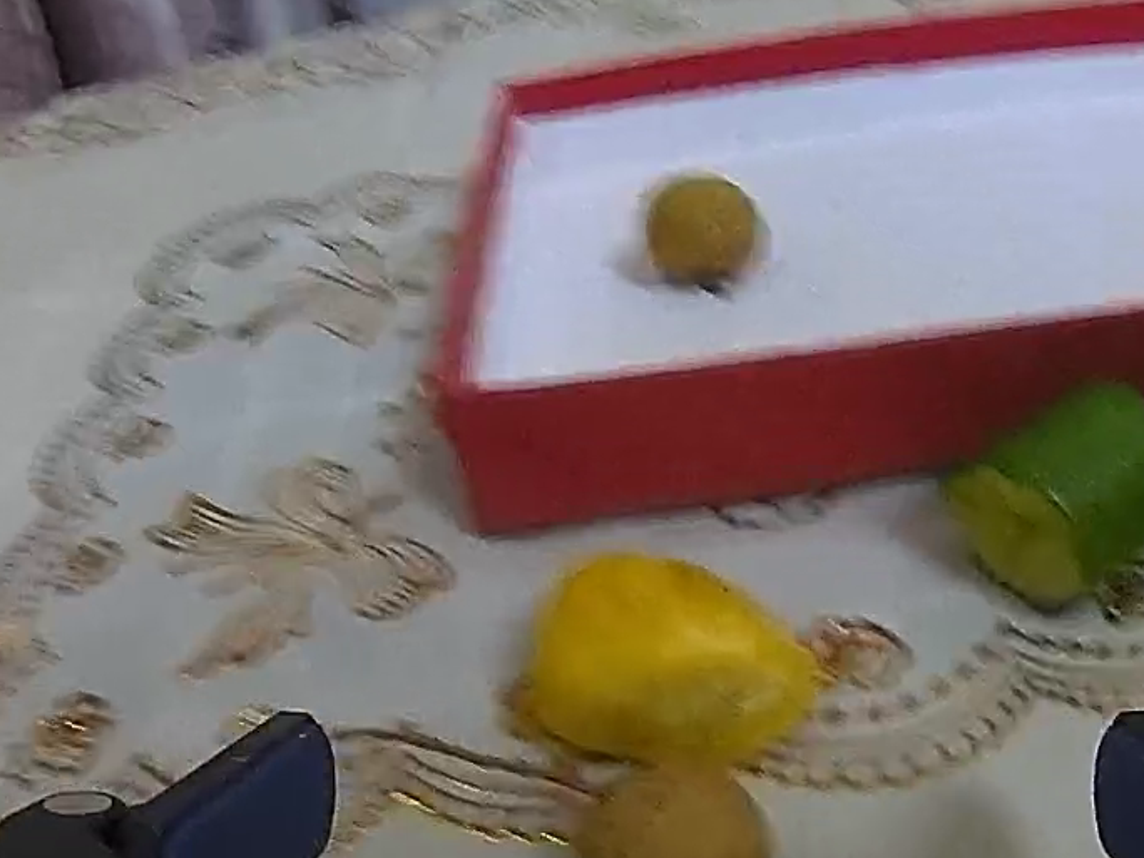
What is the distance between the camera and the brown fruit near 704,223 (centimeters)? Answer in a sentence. The brown fruit near 704,223 has a depth from the camera of 30.7 centimeters.
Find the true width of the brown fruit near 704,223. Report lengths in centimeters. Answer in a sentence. The width of the brown fruit near 704,223 is 2.9 centimeters.
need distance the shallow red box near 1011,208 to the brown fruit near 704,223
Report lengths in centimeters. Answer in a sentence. The straight-line distance between the shallow red box near 1011,208 and the brown fruit near 704,223 is 9.0 centimeters.
